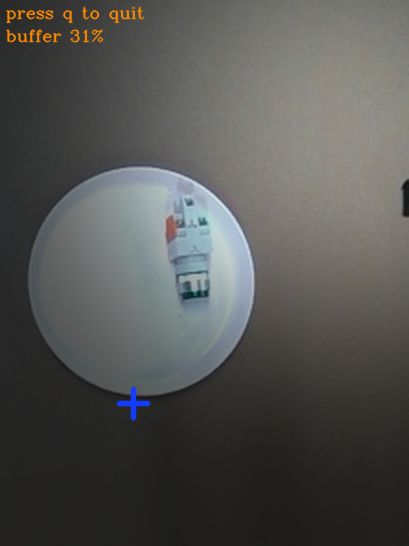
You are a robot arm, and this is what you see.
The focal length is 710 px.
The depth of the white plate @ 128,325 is 0.585 m.
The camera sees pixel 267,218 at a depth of 0.626 m.
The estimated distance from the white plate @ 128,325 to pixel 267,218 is 0.152 m.
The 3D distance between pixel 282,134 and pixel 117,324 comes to 0.218 m.
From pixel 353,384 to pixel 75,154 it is 0.309 m.
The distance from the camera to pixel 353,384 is 0.626 m.
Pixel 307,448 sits 0.609 m from the camera.
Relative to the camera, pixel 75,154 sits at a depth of 0.597 m.
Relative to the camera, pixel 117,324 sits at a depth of 0.583 m.
